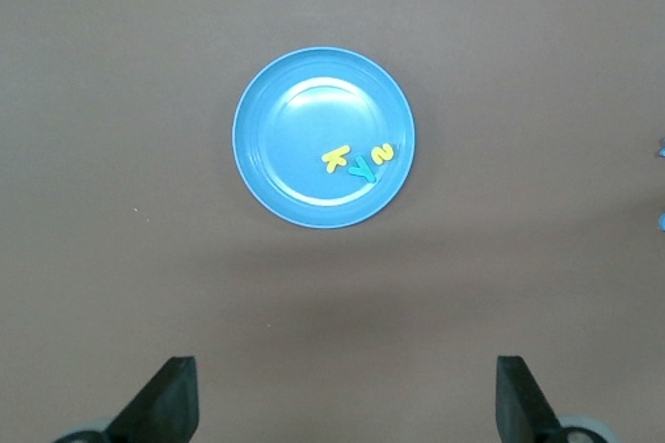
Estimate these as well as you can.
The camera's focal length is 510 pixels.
the blue plate located at (322, 121) left/right of gripper ... left
the blue plate located at (322, 121) forward separation from the jaw tips along the tool axis (cm) ... 41.5
the blue plate located at (322, 121) vertical displacement from end effector boresight, wrist camera (cm; use signs: + is down) ... -8.8
